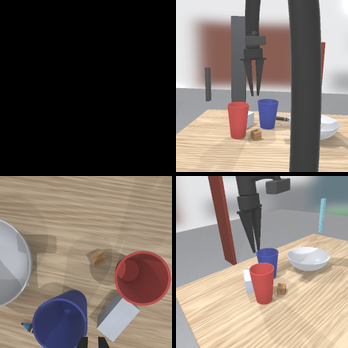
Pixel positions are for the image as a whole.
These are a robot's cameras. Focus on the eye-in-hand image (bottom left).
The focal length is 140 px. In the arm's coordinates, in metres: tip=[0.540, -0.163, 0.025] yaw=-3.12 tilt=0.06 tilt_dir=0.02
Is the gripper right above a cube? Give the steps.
Cube: at (98, 258)
Spot straight below the gripper: (97, 305)
Error right in the picture: about 0.003 m
Error up in the picture: about 0.090 m
Picture right, in the arm's axes = (cos(yaw), sin(yaw)) = (cos(-3.12), sin(-3.12)) = (-1.000, -0.022)
Picture up, in the arm's axes = (-sin(yaw), cos(yaw)) = (0.022, -1.000)
Move = error right * picture right + error up * picture up = 0.003 * (-1.000, -0.022) + 0.090 * (0.022, -1.000) = (-0.001, -0.090) m
Target = tip + move = (0.540, -0.163) + (-0.001, -0.090) = (0.539, -0.253) m
Length of the move = sqrt((-0.001)^2 + (-0.090)^2) = 0.090 m
Lined up (within 0.02 m)? 0.090 >= 0.02, so no
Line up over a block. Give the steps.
Block: at (116, 317)
Spot straight below the gripper: (97, 305)
Error right in the picture: about 0.032 m
Error up in the picture: about -0.004 m
Picture right, in the arm's axes = (cos(yaw), sin(yaw)) = (cos(-3.12), sin(-3.12)) = (-1.000, -0.022)
Picture up, in the arm's axes = (-sin(yaw), cos(yaw)) = (0.022, -1.000)
Move = error right * picture right + error up * picture up = 0.032 * (-1.000, -0.022) + (-0.004) * (0.022, -1.000) = (-0.032, 0.003) m
Target = tip + move = (0.540, -0.163) + (-0.032, 0.003) = (0.508, -0.160) m
Length of the move = sqrt((-0.032)^2 + 0.003^2) = 0.032 m
Lined up to begin with (within 0.02 m)? 0.032 >= 0.02, so no
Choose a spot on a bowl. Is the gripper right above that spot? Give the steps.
Bowl: at (1, 263)
Spot straight below the gripper: (97, 305)
Error right in the picture: about -0.188 m
Error up in the picture: about 0.079 m
Picture right, in the arm's axes = (cos(yaw), sin(yaw)) = (cos(-3.12), sin(-3.12)) = (-1.000, -0.022)
Picture up, in the arm's axes = (-sin(yaw), cos(yaw)) = (0.022, -1.000)
Move = error right * picture right + error up * picture up = -0.188 * (-1.000, -0.022) + 0.079 * (0.022, -1.000) = (0.190, -0.075) m
Target = tip + move = (0.540, -0.163) + (0.190, -0.075) = (0.730, -0.238) m
Length of the move = sqrt(0.190^2 + (-0.075)^2) = 0.204 m
Lined up (within 0.02 m)? 0.204 >= 0.02, so no
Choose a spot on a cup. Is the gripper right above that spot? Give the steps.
Cup: at (61, 320)
Spot straight below the gripper: (97, 305)
Error right in the picture: about -0.060 m
Error up in the picture: about -0.019 m
Picture right, in the arm's axes = (cos(yaw), sin(yaw)) = (cos(-3.12), sin(-3.12)) = (-1.000, -0.022)
Picture up, in the arm's axes = (-sin(yaw), cos(yaw)) = (0.022, -1.000)
Move = error right * picture right + error up * picture up = -0.060 * (-1.000, -0.022) + (-0.019) * (0.022, -1.000) = (0.060, 0.020) m
Target = tip + move = (0.540, -0.163) + (0.060, 0.020) = (0.600, -0.143) m
Length of the move = sqrt(0.060^2 + 0.020^2) = 0.063 m
Lined up (within 0.02 m)? 0.063 >= 0.02, so no
